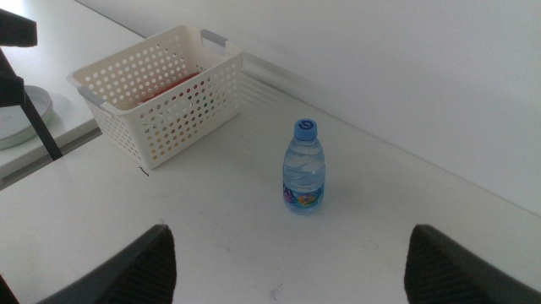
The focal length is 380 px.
Estimate the distance from the camera to the round pale plate. Measure in cm.
=> About 71.0 centimeters
Estimate depth: the bottle. Measure in cm.
=> About 52.7 centimeters
To grasp the bottle, what opening width is needed? Measure in cm.
=> About 6.0 centimeters
